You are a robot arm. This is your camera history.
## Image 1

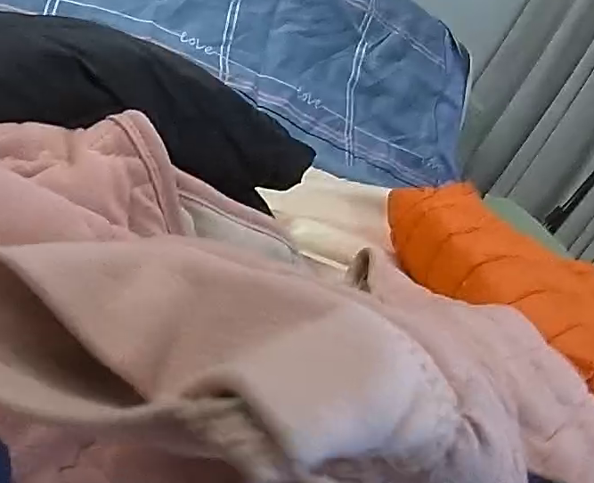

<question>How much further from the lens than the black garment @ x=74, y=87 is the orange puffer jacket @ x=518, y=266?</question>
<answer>0.30 m</answer>
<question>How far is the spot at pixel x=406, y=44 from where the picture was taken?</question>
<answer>1.22 m</answer>
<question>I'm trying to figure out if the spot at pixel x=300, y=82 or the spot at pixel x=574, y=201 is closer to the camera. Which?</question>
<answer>The spot at pixel x=300, y=82</answer>
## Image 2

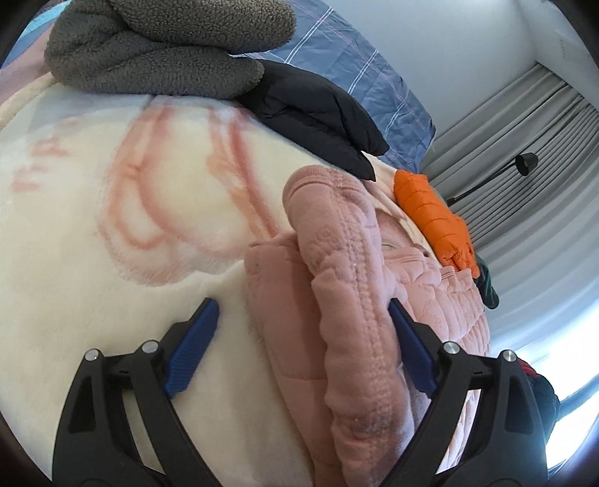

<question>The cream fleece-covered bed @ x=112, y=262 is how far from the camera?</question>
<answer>0.09 m</answer>
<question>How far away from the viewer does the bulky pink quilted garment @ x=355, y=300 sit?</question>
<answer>0.08 m</answer>
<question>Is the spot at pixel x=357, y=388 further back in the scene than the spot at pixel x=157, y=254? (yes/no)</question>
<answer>No</answer>
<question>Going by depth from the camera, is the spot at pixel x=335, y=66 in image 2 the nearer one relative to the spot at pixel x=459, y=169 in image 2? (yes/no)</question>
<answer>Yes</answer>
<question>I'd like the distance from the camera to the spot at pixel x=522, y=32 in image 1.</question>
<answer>1.59 m</answer>
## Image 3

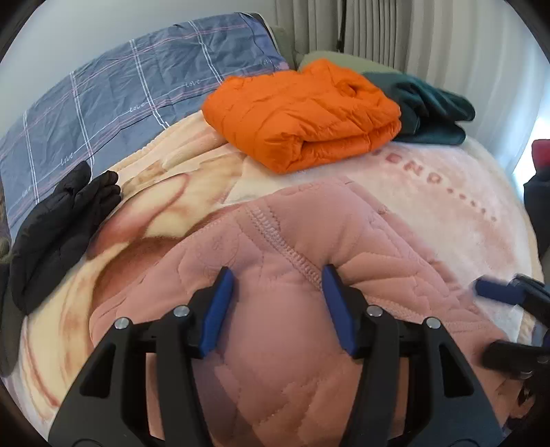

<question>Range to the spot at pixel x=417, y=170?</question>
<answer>0.25 m</answer>
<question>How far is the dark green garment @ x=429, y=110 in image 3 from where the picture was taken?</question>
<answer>0.26 m</answer>
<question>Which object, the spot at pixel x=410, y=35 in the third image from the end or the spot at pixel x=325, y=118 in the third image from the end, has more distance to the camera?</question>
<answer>The spot at pixel x=410, y=35 in the third image from the end</answer>
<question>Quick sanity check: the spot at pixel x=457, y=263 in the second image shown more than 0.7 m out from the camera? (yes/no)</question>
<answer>No</answer>
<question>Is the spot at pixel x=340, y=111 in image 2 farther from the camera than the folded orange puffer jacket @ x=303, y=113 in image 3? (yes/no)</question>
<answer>Yes</answer>
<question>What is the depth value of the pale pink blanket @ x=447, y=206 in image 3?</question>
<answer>0.21 m</answer>
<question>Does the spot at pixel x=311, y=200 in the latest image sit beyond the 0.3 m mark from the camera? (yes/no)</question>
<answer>No</answer>
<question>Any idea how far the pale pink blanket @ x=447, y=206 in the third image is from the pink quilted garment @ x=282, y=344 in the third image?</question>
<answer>0.26 m</answer>
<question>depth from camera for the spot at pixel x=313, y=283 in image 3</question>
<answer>0.12 m</answer>
